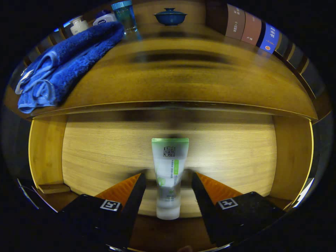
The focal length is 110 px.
camera range to the tube @ [169, 175] = 12.4cm
the surface at [84, 84] depth (from camera) = 7.9cm
closer: the surface at [180, 93] or the surface at [183, 196] = the surface at [180, 93]
camera range to the surface at [104, 192] = 8.0cm
